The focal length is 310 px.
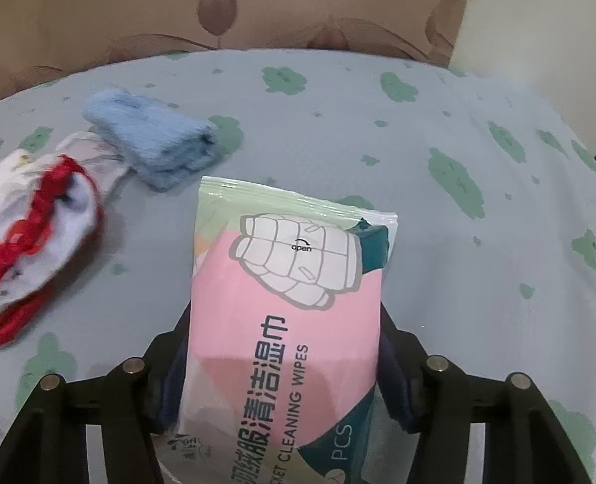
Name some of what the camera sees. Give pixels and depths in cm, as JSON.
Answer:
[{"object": "folded blue towel", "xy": [152, 138], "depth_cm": 15.7}]

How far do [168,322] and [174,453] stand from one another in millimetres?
69

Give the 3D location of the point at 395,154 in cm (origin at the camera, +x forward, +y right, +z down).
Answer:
(21.6, 7.4, -6.5)

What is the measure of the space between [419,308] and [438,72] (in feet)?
1.13

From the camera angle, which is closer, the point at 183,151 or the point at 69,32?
the point at 183,151

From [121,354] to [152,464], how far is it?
90 mm

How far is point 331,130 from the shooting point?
0.23 m

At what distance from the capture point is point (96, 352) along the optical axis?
11.7cm

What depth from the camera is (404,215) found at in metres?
0.18

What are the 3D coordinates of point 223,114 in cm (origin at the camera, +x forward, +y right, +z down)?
(23.6, -6.3, -10.7)

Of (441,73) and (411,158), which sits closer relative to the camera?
(411,158)

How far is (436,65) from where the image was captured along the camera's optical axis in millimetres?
347

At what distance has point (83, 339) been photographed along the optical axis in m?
0.12

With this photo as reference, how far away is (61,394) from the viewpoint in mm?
56

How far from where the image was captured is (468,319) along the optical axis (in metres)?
0.14

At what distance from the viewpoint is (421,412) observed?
0.216 ft

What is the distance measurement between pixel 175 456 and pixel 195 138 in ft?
0.55

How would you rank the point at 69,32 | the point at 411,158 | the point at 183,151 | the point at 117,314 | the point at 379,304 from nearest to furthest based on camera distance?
the point at 379,304
the point at 117,314
the point at 183,151
the point at 411,158
the point at 69,32
